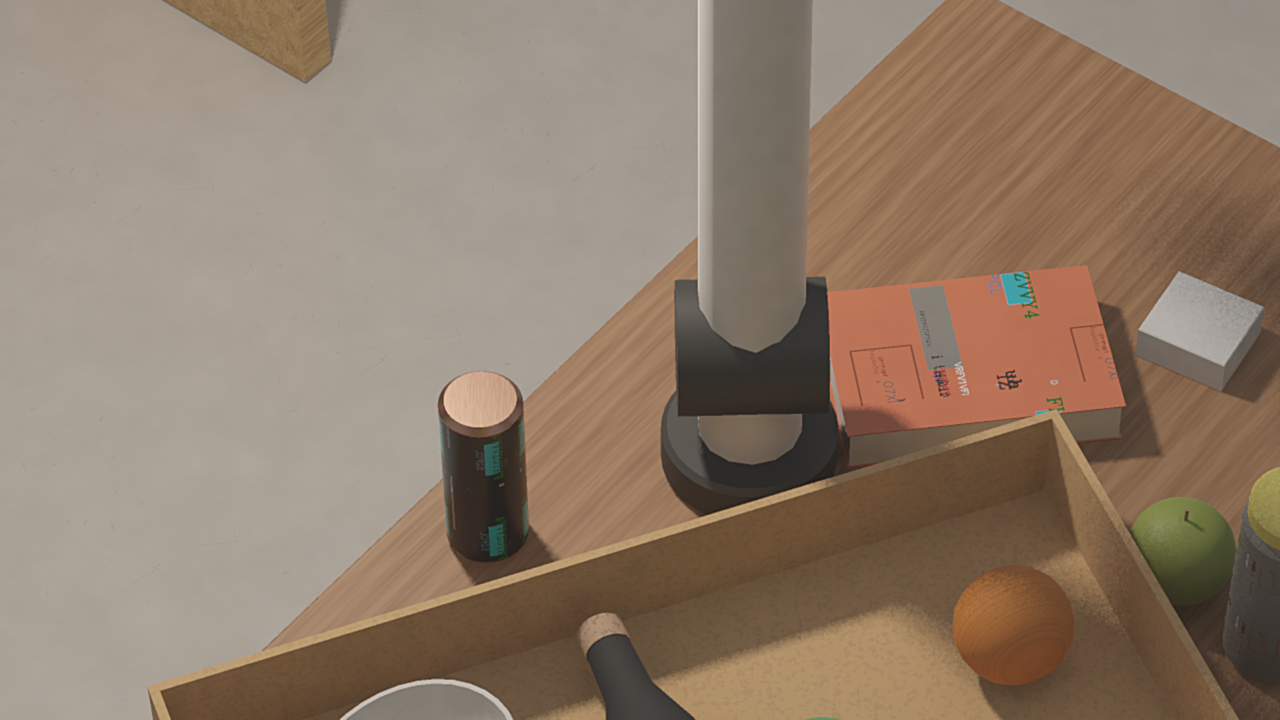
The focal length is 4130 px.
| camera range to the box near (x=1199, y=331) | 8.9 ft |
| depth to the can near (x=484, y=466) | 8.4 ft |
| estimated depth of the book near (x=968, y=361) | 8.9 ft |
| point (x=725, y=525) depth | 8.4 ft |
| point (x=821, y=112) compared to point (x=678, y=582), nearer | Point (x=678, y=582) |
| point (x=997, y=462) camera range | 8.6 ft |
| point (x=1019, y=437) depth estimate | 8.6 ft |
